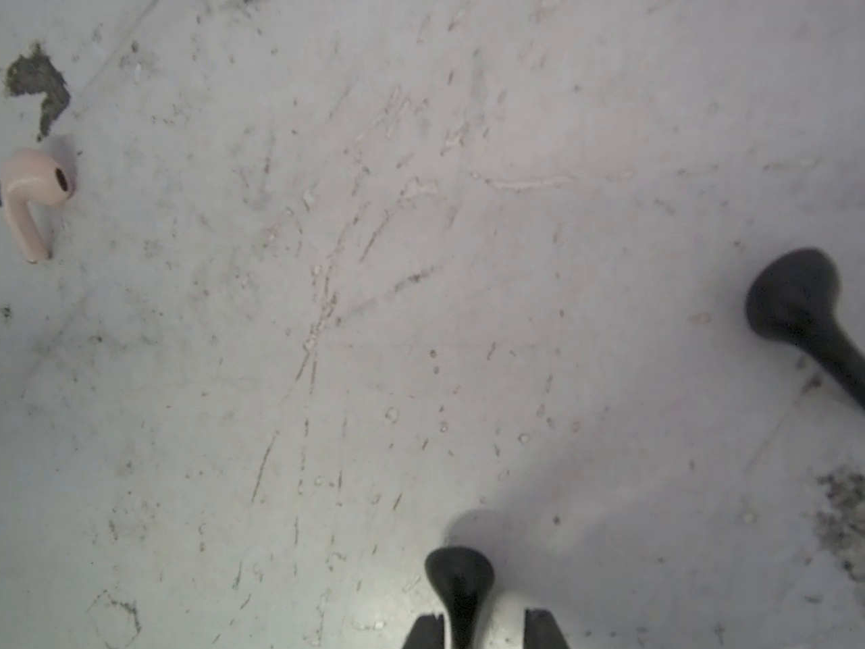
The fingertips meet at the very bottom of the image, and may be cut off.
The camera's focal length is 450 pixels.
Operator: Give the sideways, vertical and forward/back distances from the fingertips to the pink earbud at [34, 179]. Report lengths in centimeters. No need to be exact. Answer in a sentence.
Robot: You'd move 14 cm to the left, 8 cm up and 9 cm forward.
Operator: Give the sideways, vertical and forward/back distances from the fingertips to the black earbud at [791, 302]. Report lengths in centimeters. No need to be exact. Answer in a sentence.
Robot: You'd move 5 cm to the right, 6 cm up and 2 cm forward.
